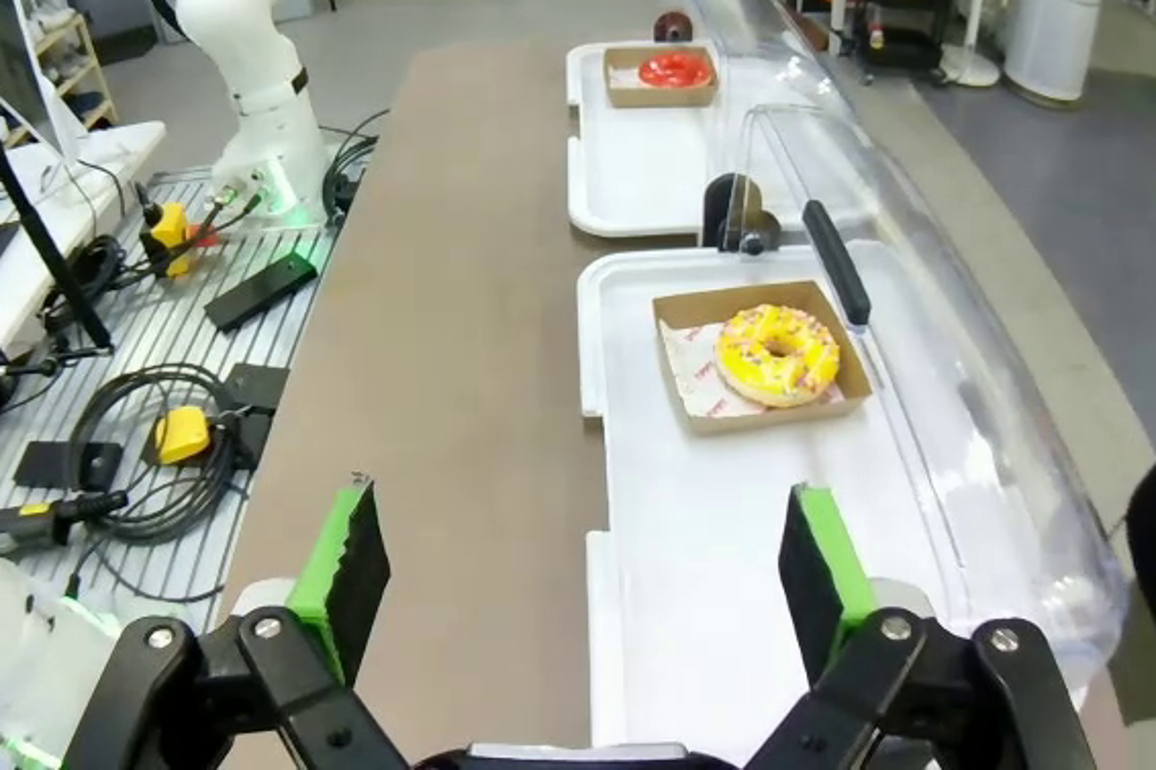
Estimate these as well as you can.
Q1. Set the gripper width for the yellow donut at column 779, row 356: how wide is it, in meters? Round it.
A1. About 0.09 meters across.

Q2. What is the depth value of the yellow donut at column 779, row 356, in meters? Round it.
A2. Somewhere near 0.55 meters.

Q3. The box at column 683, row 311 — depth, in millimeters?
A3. 598 millimeters, roughly.

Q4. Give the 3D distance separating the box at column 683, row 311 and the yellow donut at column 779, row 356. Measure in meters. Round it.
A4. Around 0.09 meters.

